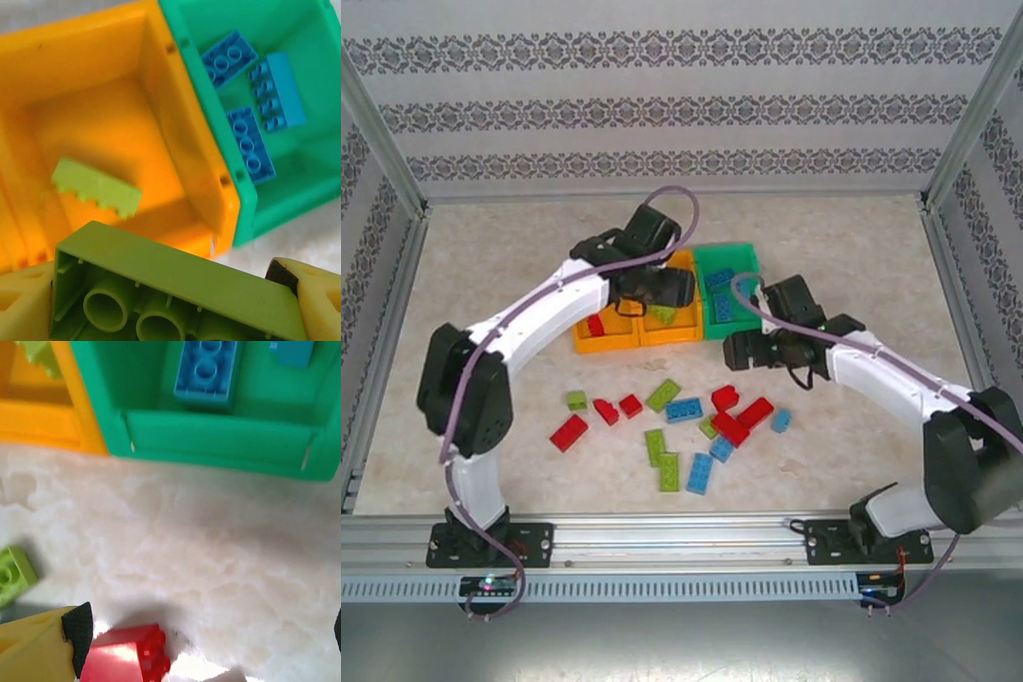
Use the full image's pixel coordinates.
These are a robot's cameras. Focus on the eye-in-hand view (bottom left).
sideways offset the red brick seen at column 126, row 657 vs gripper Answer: Around 0.046 metres left.
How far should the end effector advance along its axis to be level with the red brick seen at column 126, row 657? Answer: 0.033 metres forward.
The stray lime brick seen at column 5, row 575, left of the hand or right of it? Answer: Left, no doubt.
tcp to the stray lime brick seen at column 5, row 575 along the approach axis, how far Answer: Still 0.088 metres.
